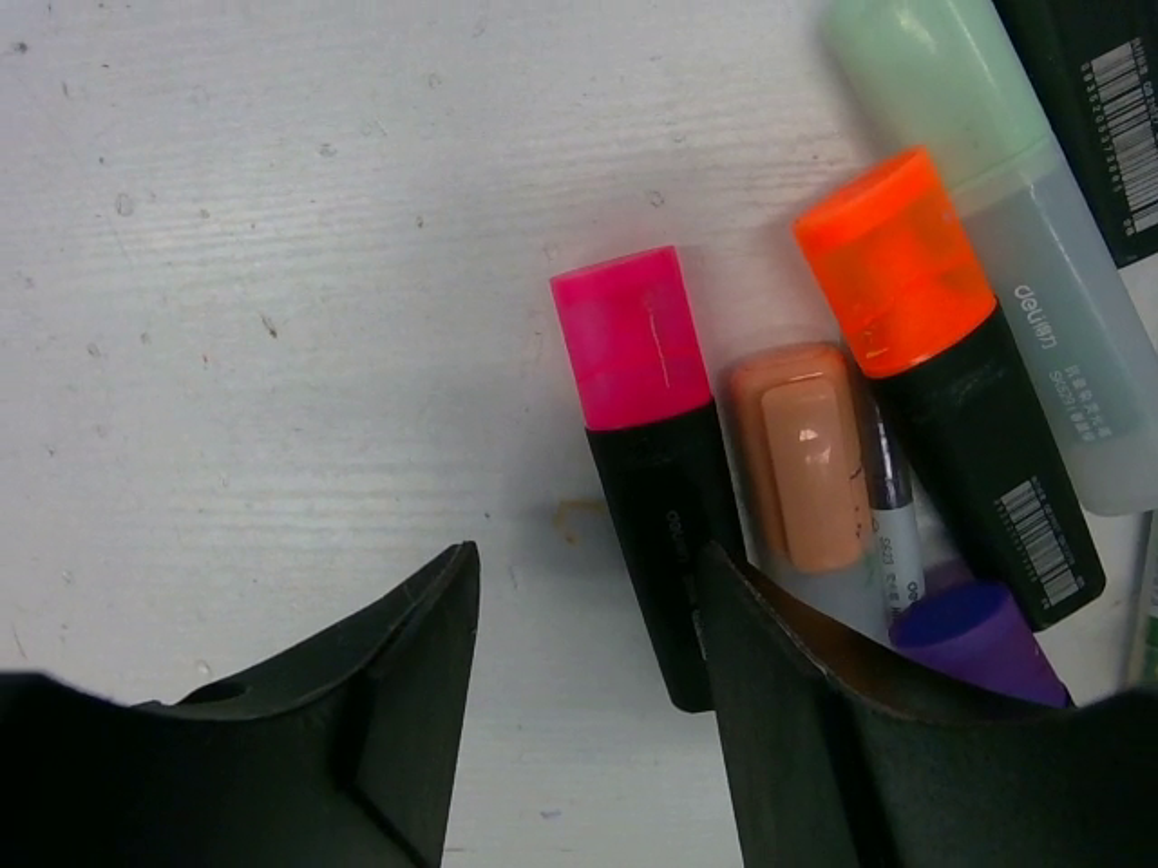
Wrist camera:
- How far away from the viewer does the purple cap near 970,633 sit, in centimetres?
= 14.4
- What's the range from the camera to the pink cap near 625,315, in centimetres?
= 13.5
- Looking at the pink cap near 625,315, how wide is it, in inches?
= 1.0
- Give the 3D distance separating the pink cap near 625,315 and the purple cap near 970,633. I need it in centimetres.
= 9.5
